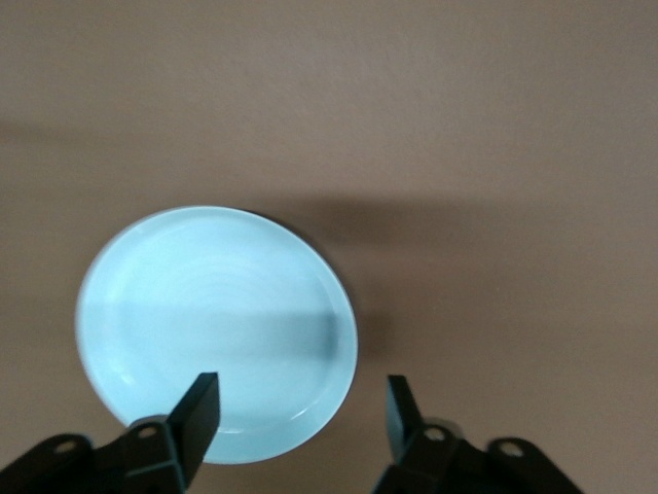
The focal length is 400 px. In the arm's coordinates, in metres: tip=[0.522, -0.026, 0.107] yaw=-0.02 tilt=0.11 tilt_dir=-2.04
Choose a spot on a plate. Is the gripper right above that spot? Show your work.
Plate: at (202, 288)
Where the gripper would land: (321, 303)
Gap right in the picture ≈ -0.082 m
Gap up in the picture ≈ 0.010 m
Picture right, in the arm's axes = (cos(yaw), sin(yaw)) = (cos(-0.02), sin(-0.02)) = (1.000, -0.020)
Picture up, in the arm's axes = (-sin(yaw), cos(yaw)) = (0.020, 1.000)
Move = gap right × picture right + gap up × picture up = -0.082 × (1.000, -0.020) + 0.010 × (0.020, 1.000) = (-0.082, 0.012) m
New position = tip + move = (0.522, -0.026) + (-0.082, 0.012) = (0.440, -0.014) m
Length of the move = √((-0.082)² + 0.012²) = 0.083 m
Lined up (within 0.02 m)? 0.083 ≥ 0.02, so no
